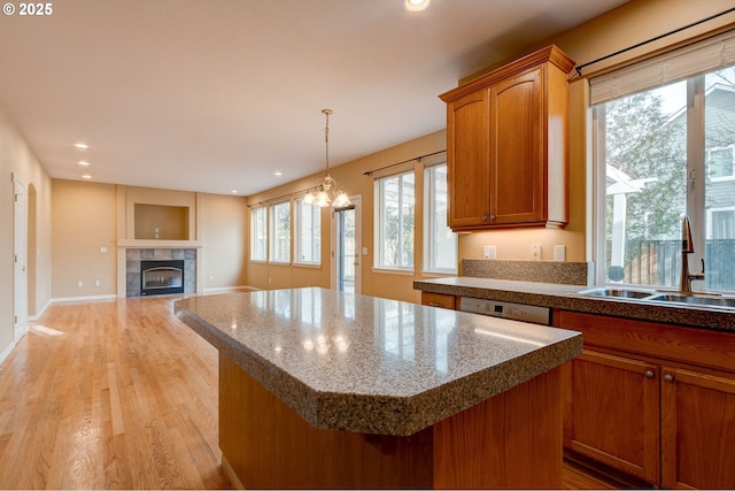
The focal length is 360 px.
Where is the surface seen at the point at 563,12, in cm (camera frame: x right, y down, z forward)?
(116, -139, 213)

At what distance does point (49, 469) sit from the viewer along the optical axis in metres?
1.84

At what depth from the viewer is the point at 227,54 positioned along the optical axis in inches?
101

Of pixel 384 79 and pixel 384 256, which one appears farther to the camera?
pixel 384 256

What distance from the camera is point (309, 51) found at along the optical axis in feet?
8.31

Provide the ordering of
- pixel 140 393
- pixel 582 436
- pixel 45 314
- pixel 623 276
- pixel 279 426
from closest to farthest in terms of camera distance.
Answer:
pixel 279 426 < pixel 582 436 < pixel 623 276 < pixel 140 393 < pixel 45 314

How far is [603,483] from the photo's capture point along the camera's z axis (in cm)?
172

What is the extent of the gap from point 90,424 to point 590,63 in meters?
3.89

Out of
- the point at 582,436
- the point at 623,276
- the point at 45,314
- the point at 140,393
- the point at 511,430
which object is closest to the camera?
the point at 511,430

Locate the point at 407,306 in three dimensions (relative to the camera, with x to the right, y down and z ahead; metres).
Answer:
(0.17, 0.26, 1.53)

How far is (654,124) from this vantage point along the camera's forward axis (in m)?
2.12

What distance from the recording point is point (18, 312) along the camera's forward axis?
4301 millimetres

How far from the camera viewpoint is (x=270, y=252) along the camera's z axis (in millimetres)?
8297

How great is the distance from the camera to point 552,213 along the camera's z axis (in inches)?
87.7

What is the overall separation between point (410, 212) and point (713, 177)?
3107 mm

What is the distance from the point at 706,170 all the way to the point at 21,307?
22.0 feet

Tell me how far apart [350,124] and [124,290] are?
22.1 ft

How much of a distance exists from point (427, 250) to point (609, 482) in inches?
115

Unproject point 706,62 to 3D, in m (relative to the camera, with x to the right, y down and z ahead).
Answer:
(1.75, -0.94, 1.84)

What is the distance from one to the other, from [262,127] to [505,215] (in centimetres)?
296

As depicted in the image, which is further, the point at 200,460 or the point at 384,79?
the point at 384,79

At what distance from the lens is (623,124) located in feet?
7.39

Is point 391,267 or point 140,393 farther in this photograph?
point 391,267
